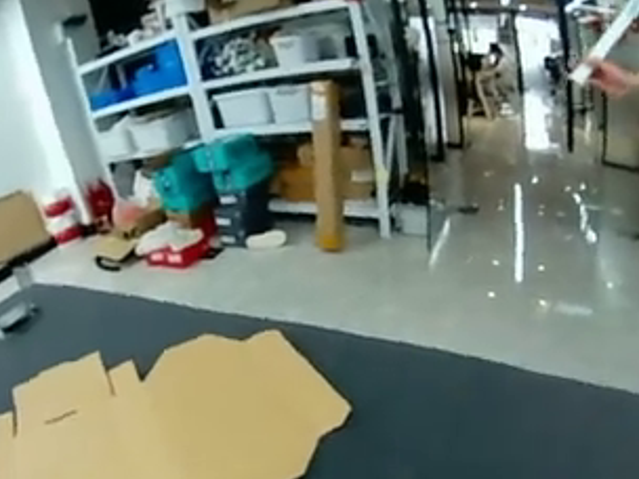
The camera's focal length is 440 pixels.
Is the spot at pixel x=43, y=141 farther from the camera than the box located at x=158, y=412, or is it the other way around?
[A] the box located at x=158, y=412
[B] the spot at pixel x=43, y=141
[B]
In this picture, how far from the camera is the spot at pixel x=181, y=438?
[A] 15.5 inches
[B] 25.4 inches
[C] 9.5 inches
[A]
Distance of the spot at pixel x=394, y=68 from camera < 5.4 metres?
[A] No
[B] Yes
[B]
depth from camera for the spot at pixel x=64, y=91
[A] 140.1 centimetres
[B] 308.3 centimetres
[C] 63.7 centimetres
[B]
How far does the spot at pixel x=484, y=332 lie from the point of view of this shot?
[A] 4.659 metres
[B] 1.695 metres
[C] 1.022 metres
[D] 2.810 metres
[B]
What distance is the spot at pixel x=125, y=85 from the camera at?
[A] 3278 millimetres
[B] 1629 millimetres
[A]
